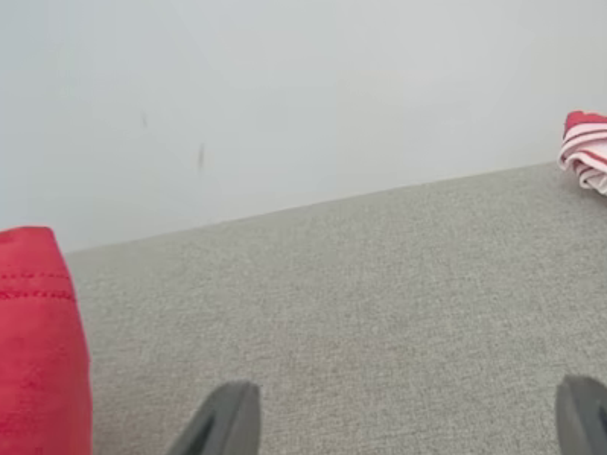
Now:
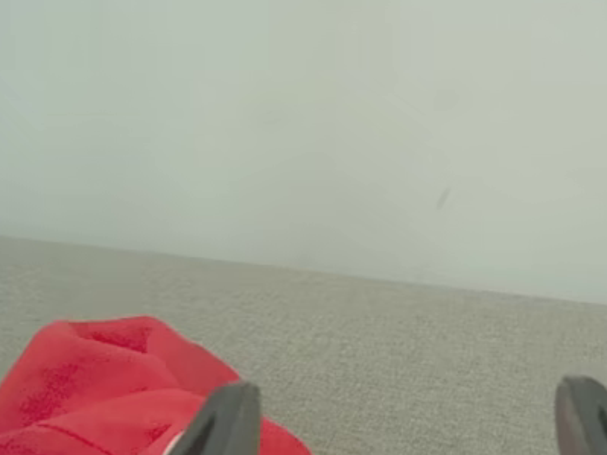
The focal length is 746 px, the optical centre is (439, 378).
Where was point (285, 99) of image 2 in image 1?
[14, 107]
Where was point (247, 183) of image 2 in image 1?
[7, 200]
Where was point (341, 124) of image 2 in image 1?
[76, 114]
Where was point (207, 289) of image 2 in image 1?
out of view
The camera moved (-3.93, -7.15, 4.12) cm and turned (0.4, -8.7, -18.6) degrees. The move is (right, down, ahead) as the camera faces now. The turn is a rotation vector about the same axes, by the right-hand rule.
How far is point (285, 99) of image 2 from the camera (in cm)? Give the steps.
Same point in image 1: (14, 107)
Lens distortion: too large to triangulate
Estimated depth ≈ 55.7 cm
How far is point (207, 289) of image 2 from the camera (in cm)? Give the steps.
Same point in image 1: out of view, so can't triangulate
Estimated depth ≈ 40.2 cm
